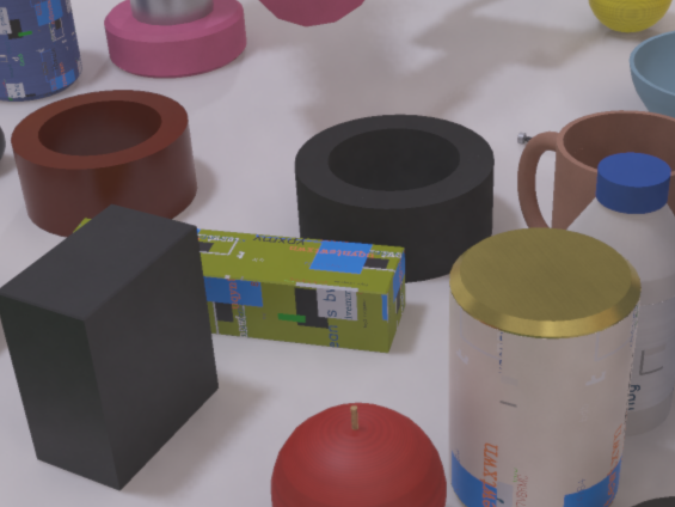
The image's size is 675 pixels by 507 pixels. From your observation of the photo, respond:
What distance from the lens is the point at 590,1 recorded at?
0.92 metres

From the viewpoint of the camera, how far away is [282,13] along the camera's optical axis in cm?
70.3

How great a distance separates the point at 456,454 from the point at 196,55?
492 millimetres

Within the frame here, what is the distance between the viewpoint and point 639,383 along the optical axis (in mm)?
518

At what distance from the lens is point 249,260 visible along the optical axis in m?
0.61

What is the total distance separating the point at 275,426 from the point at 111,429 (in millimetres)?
84

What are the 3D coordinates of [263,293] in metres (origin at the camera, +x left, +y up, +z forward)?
(0.038, -0.020, 0.594)

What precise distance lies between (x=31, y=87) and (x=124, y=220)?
375 millimetres

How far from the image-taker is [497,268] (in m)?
0.46

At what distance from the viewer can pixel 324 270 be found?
1.953 ft

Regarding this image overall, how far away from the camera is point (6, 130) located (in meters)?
0.84

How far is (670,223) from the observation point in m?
0.49

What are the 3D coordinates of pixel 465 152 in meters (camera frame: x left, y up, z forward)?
(-0.073, 0.058, 0.673)

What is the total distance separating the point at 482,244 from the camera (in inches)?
18.65

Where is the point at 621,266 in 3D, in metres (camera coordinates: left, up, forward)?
(-0.111, -0.005, 0.455)
